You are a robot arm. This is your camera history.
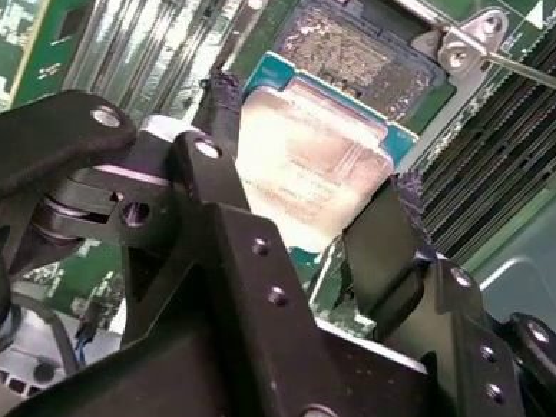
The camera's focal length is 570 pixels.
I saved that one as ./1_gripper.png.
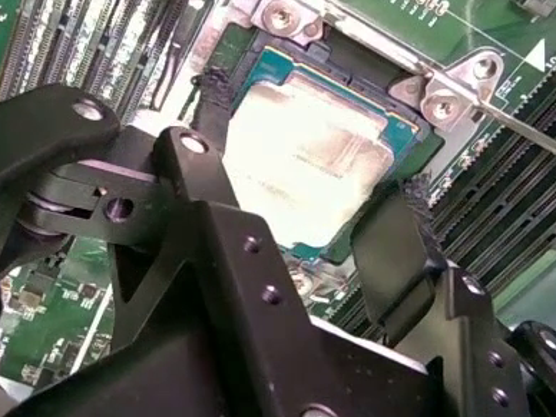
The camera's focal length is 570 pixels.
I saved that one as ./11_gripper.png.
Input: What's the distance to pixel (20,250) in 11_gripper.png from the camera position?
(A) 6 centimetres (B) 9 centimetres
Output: B
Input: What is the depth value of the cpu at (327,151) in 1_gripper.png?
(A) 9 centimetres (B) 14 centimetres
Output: B
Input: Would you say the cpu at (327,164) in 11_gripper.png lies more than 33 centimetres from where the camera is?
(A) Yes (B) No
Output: B
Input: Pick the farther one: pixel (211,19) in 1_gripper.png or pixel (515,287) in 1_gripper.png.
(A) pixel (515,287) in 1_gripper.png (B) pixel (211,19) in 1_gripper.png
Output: A
